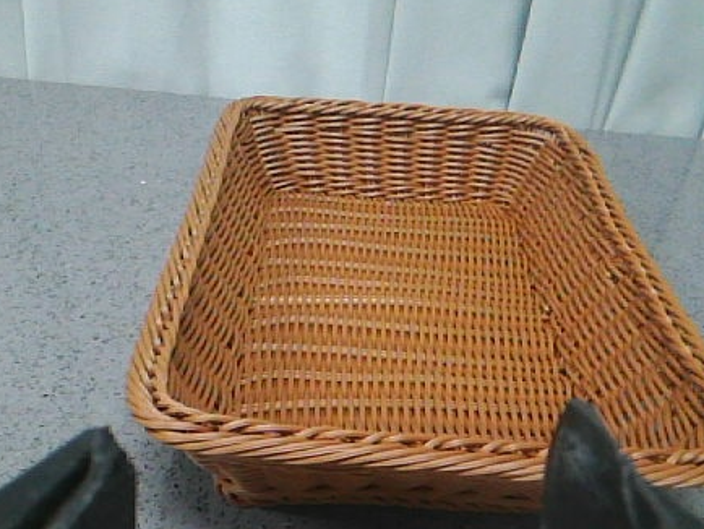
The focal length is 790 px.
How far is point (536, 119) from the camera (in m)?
0.561
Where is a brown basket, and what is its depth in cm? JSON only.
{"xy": [396, 283], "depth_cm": 48.4}
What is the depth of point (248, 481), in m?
0.319
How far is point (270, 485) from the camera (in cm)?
32.1
